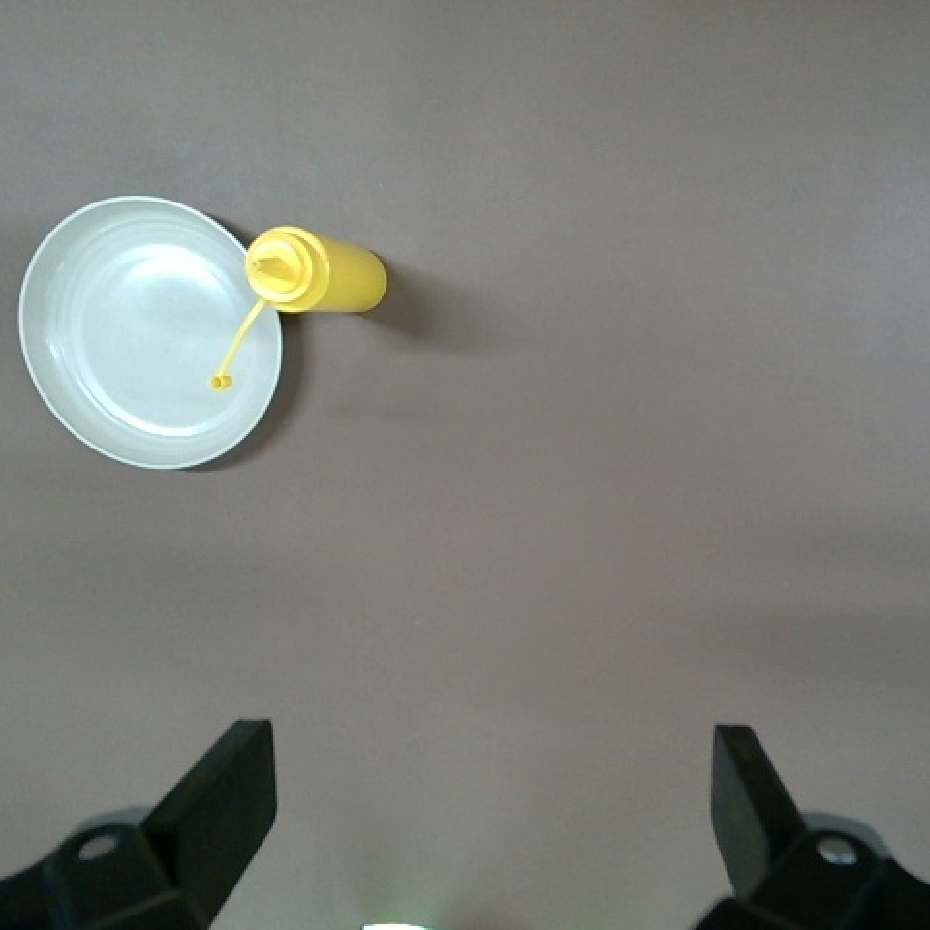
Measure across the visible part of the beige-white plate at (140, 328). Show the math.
Physical size ≈ 20.3 cm
Opposite edges: (85, 208), (211, 459)
Size in the image = √((211 - 85)² + (459 - 208)²) = 281 px
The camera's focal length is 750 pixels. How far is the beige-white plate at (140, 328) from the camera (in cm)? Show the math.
Distance = focal length · physical size / size in the image = 750 · 20.3 / 281 = 54.2 cm
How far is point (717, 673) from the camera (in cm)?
60.7
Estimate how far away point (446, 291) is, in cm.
55.8
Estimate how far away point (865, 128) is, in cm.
51.8
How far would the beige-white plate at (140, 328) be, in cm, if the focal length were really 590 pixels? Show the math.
Distance = focal length · physical size / size in the image = 590 · 20.3 / 281 = 42.6 cm
